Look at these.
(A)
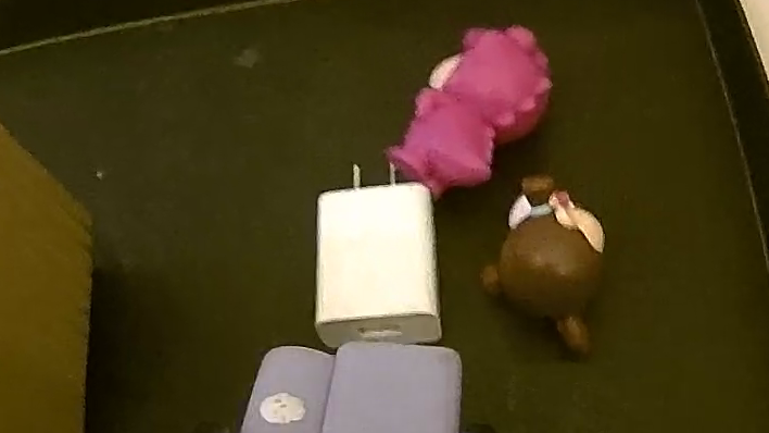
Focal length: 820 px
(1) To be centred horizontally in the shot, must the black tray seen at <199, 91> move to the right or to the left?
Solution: right
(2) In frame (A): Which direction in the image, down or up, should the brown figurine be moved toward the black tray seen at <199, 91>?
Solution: up
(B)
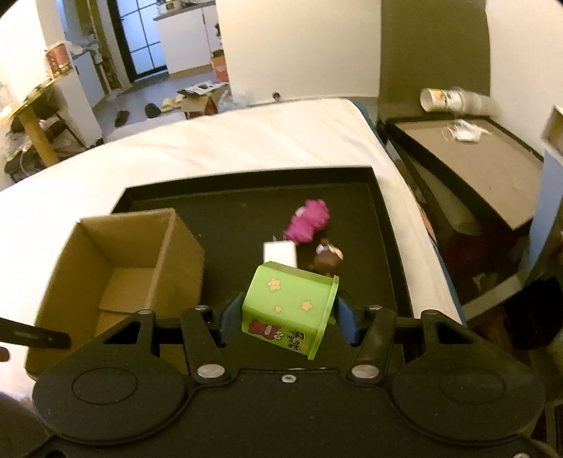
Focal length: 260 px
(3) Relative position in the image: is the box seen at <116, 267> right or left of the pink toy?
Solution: left
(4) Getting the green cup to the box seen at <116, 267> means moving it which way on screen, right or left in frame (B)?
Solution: left
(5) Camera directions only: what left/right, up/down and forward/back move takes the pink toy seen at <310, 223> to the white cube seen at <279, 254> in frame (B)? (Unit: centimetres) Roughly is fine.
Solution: 4 to the left / 3 down / 2 back
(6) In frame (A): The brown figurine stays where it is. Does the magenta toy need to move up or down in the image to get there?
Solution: down
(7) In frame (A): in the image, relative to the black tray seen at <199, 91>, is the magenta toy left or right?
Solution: right
